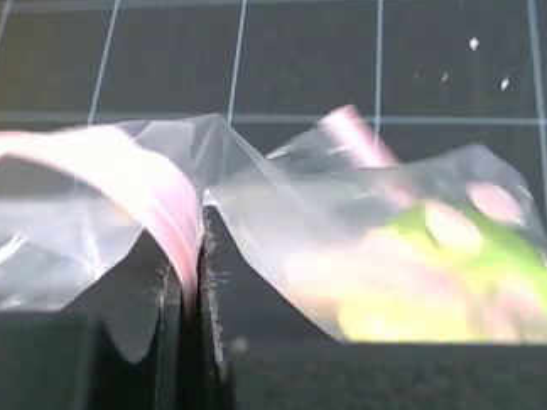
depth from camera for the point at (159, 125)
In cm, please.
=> 47 centimeters
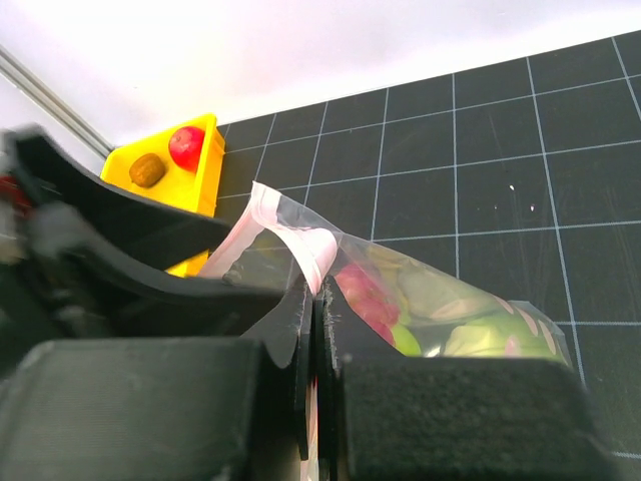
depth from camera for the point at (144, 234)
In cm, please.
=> 23 centimeters
